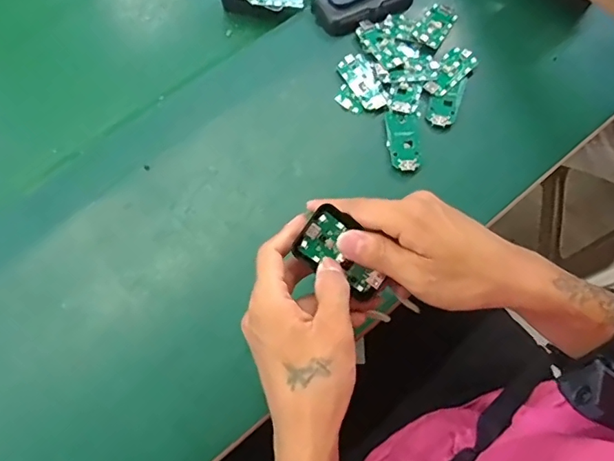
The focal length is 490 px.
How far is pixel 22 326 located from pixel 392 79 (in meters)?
0.41

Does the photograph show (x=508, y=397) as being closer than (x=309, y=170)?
No

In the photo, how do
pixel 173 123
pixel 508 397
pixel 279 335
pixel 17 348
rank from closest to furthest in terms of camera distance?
pixel 279 335, pixel 17 348, pixel 173 123, pixel 508 397

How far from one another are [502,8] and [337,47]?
0.689 ft

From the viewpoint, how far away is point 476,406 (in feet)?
1.74

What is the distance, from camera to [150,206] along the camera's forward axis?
46.0 cm

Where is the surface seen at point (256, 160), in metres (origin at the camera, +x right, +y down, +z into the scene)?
(-0.049, -0.068, 0.480)

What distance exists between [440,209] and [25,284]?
36.2 cm

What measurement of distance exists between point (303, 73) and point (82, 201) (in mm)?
249

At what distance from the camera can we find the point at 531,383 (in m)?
0.52

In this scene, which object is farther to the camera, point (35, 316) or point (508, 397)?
point (508, 397)

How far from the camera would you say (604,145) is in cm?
76.7

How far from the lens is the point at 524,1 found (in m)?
0.55

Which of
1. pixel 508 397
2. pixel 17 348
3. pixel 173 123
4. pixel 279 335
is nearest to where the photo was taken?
pixel 279 335

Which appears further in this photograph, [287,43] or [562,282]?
[287,43]

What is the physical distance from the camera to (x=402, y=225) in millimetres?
316

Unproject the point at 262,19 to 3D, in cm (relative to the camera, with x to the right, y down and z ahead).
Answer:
(-4.7, -22.5, 52.5)

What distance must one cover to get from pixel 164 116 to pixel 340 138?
173 millimetres

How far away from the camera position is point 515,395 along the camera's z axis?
0.53 meters

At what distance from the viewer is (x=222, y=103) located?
19.43 inches

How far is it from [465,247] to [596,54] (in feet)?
1.29

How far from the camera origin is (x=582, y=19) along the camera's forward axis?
1.750 ft

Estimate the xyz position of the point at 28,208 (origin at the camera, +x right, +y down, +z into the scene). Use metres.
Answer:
(-0.259, -0.021, 0.464)
